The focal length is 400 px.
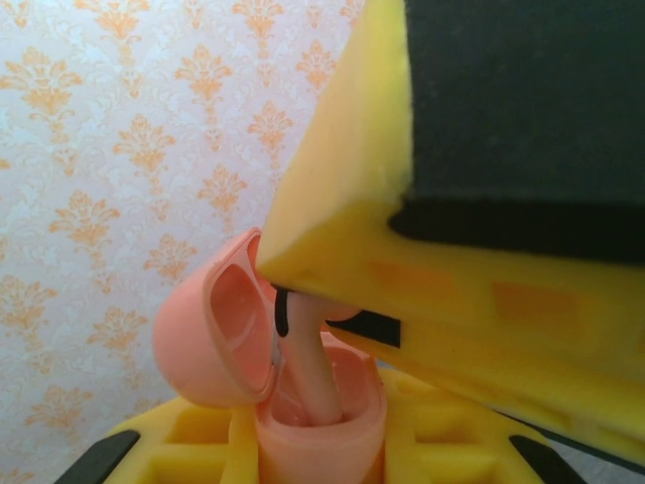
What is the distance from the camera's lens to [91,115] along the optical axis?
0.356 meters

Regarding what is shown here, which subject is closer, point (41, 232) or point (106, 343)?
point (41, 232)

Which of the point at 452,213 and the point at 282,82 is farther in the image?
the point at 282,82

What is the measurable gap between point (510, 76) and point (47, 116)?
40.8 cm

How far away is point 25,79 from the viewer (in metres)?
0.323

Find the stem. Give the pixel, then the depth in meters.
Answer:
[307,368], 0.063 meters

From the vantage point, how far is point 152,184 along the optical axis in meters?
0.404

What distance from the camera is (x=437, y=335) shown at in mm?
63

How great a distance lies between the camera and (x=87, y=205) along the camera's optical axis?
1.228 ft

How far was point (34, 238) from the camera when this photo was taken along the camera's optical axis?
14.03 inches

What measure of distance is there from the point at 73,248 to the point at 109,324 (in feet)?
0.298

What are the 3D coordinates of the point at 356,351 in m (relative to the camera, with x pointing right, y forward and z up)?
(0.008, 0.078, -0.021)

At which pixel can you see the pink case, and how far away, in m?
[323,450], 0.055 m

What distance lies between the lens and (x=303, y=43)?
460mm

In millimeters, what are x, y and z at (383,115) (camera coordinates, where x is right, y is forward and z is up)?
(5, 33, 11)

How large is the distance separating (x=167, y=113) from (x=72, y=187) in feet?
0.373

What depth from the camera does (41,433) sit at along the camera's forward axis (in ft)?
1.327

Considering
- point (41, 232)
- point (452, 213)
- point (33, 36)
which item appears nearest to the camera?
point (452, 213)

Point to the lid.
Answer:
(217,333)

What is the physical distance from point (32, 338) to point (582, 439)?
0.451 meters
